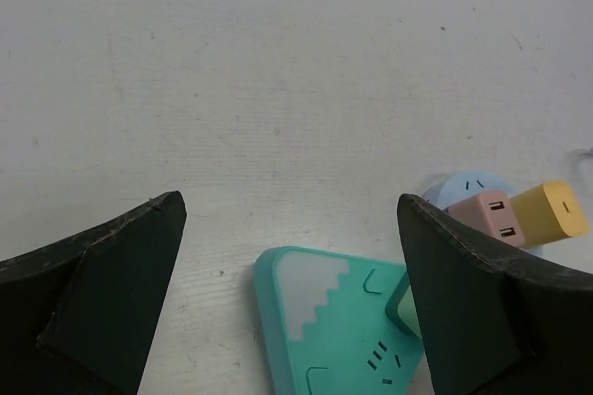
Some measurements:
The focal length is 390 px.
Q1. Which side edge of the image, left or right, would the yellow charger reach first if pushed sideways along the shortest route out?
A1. right

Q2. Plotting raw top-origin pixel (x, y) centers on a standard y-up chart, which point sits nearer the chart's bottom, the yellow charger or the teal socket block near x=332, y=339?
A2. the yellow charger

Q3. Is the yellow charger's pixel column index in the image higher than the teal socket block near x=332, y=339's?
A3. yes

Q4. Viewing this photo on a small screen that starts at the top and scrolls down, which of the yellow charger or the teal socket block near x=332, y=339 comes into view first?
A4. the yellow charger

